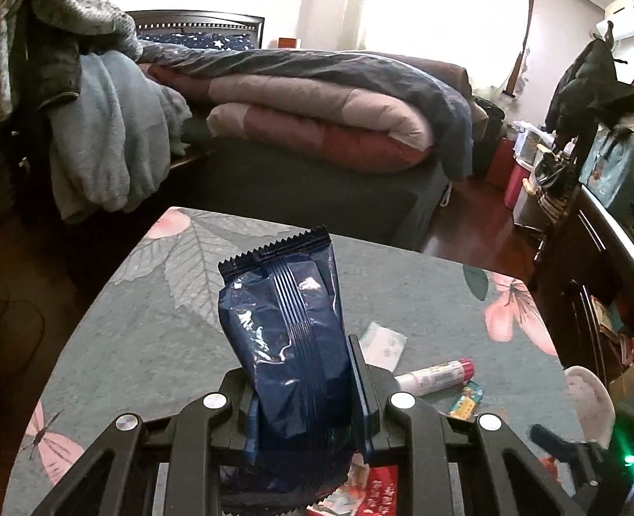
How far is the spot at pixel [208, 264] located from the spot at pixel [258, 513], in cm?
26.9 centimeters
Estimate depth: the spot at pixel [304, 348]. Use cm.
8.8 centimeters
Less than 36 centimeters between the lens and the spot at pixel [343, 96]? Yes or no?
no
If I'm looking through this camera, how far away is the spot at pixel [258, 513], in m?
0.087 meters
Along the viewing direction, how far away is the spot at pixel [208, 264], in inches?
12.5 inches
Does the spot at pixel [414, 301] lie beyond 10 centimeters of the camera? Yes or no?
yes
